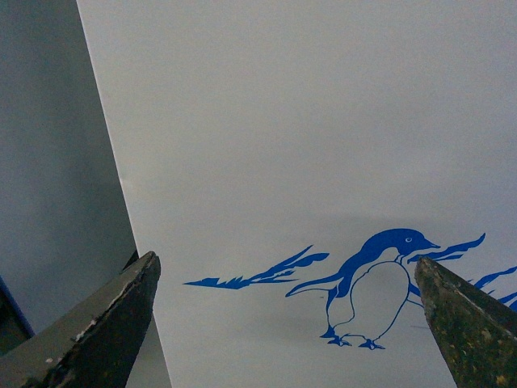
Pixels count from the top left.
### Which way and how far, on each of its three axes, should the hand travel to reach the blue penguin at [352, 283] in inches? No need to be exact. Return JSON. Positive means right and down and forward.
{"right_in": 2, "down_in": 4, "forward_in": 4}

